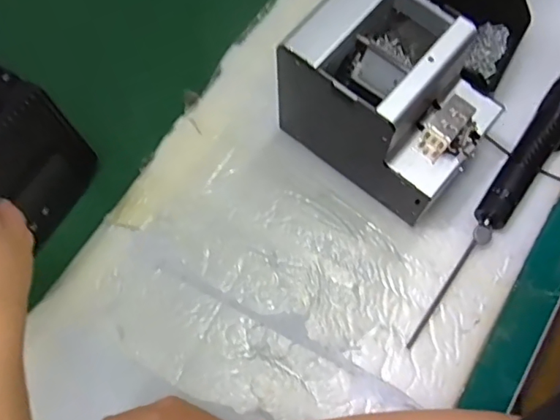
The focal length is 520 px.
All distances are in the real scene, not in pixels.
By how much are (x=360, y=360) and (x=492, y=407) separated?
0.13 meters

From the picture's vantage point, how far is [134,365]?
1.587 ft

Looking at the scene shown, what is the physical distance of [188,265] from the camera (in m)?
0.52

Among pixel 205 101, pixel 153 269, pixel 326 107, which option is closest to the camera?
pixel 326 107

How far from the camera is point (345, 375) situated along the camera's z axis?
47.7 cm

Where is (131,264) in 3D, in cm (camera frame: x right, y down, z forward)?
(-14.7, 5.5, 52.0)

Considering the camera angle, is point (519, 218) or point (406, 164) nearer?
point (406, 164)

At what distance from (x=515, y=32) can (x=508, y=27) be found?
0.042 ft

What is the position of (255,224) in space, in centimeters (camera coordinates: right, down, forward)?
(-2.5, 1.6, 53.3)

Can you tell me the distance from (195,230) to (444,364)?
0.917 feet

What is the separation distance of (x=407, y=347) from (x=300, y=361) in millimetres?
104

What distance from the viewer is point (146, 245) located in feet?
1.73

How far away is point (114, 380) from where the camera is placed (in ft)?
1.56

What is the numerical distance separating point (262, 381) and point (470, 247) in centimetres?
24.1

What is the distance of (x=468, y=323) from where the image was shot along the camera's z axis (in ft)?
1.61

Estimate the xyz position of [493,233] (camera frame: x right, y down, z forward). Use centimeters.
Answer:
(21.9, 2.4, 52.0)

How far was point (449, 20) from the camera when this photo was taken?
17.93 inches

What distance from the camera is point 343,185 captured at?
1.791ft

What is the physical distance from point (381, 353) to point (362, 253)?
4.00 inches

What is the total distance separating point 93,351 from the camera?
19.03 inches

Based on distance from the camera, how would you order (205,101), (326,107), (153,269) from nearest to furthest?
(326,107) < (153,269) < (205,101)

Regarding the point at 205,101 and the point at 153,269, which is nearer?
the point at 153,269

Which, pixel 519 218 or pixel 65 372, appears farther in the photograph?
pixel 519 218
